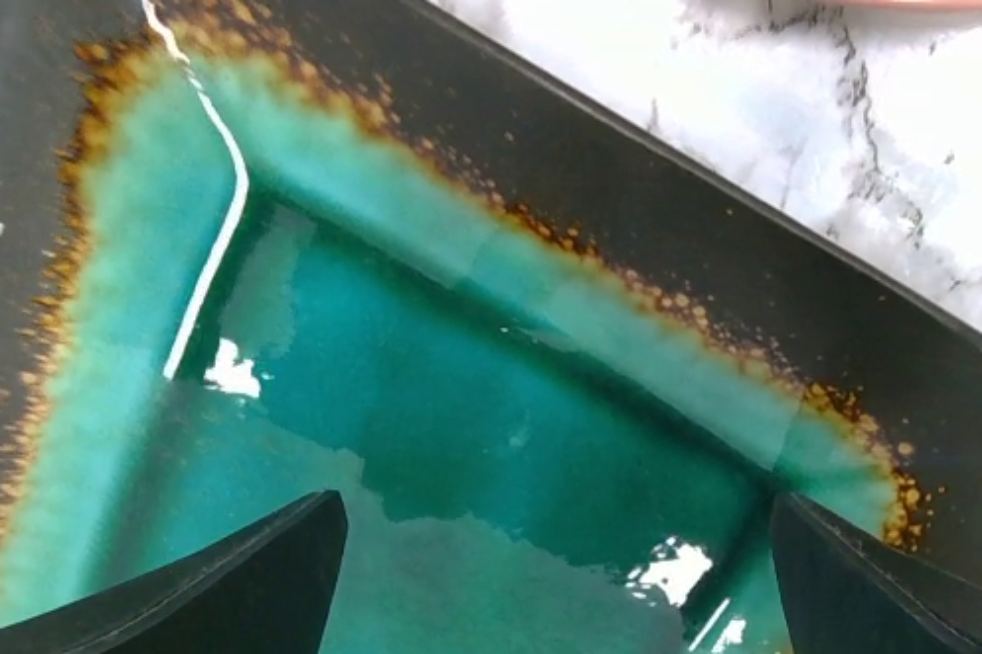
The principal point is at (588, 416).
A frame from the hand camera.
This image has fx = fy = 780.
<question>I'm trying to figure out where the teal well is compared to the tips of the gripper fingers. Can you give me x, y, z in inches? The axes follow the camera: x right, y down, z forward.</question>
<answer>0.0, -0.3, 0.3</answer>
